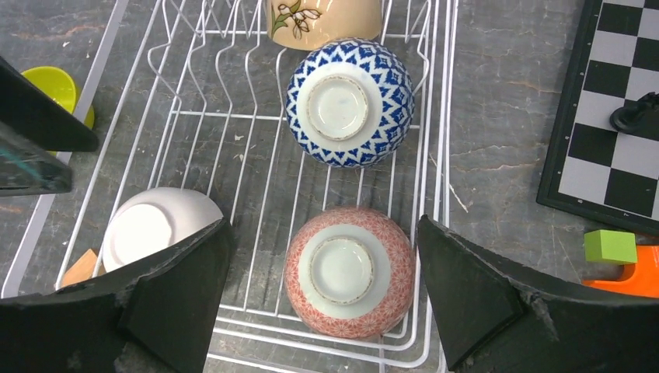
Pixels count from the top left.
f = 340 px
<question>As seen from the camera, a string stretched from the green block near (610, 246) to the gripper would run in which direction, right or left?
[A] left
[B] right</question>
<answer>A</answer>
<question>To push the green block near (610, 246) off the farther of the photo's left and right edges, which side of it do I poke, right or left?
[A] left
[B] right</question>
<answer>B</answer>
